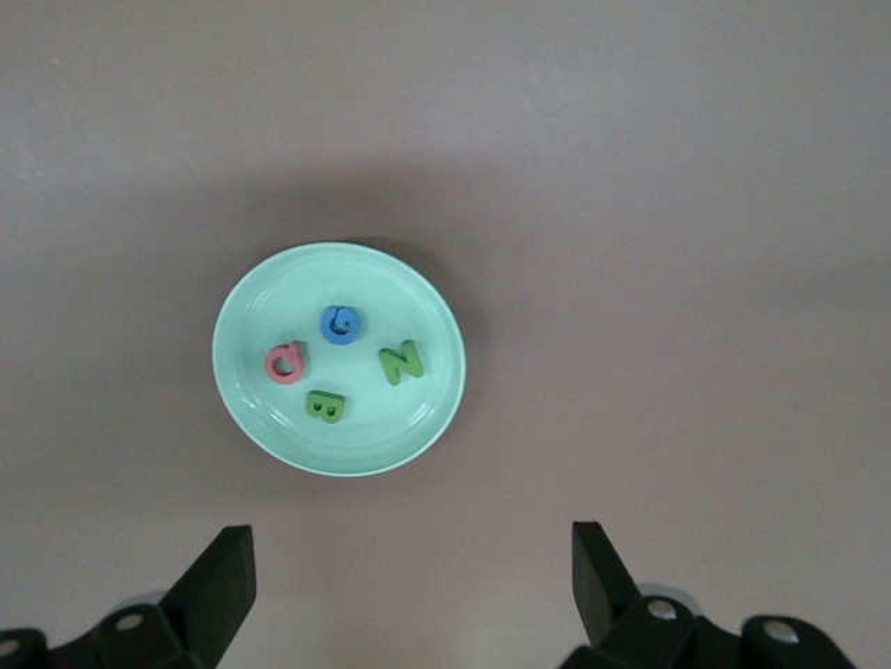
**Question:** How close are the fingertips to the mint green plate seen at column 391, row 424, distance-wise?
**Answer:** Estimated at 297 millimeters.

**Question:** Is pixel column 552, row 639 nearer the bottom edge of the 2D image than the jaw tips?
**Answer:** Yes.

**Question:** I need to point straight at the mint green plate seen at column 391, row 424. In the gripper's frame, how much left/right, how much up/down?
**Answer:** Move 35 millimeters left and 49 millimeters down.

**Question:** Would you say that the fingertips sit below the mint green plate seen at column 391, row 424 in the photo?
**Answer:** Yes.

